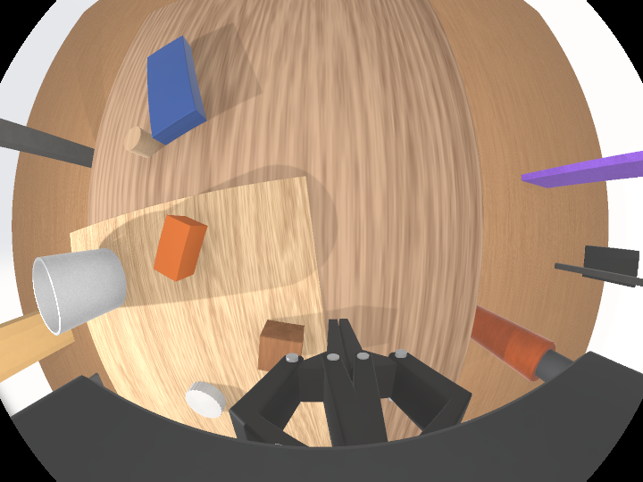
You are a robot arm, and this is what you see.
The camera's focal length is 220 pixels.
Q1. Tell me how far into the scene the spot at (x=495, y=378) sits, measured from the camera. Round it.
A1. Approx. 1.20 m.

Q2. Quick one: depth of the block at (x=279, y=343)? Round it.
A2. Approx. 0.18 m.

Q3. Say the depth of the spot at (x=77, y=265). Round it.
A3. Approx. 0.13 m.

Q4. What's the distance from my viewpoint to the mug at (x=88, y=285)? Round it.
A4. Approx. 0.14 m.

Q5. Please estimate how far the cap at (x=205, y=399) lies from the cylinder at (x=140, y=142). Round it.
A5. Approx. 0.31 m.

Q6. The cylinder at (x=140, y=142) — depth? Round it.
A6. Approx. 0.17 m.

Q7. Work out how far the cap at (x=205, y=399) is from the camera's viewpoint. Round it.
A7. Approx. 0.20 m.

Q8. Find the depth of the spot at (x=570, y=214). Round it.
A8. Approx. 1.16 m.

